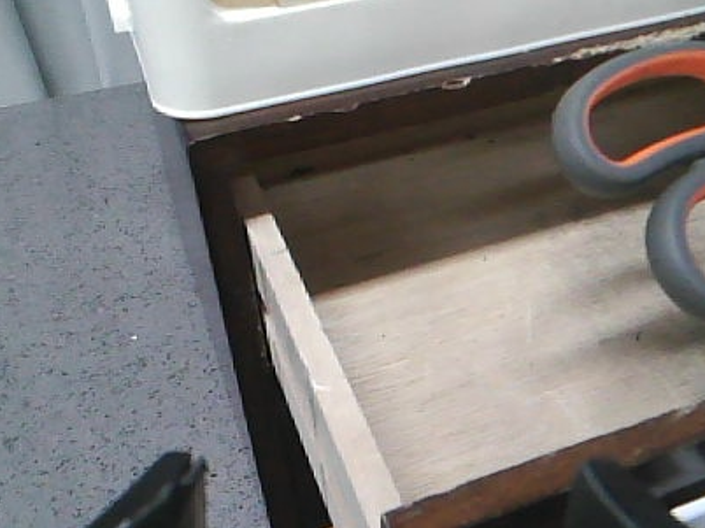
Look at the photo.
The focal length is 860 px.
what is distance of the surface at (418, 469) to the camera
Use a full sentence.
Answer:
Along the camera's viewing axis, the surface at (418, 469) is 25.7 centimeters out.
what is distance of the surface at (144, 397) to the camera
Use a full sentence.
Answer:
Along the camera's viewing axis, the surface at (144, 397) is 46.2 centimeters out.
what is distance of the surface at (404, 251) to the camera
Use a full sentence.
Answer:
Along the camera's viewing axis, the surface at (404, 251) is 33.3 centimeters out.
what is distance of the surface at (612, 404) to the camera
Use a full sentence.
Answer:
Along the camera's viewing axis, the surface at (612, 404) is 26.8 centimeters out.
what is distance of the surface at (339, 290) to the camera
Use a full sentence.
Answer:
Along the camera's viewing axis, the surface at (339, 290) is 32.0 centimeters out.
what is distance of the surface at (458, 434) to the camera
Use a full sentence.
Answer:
Along the camera's viewing axis, the surface at (458, 434) is 26.5 centimeters out.
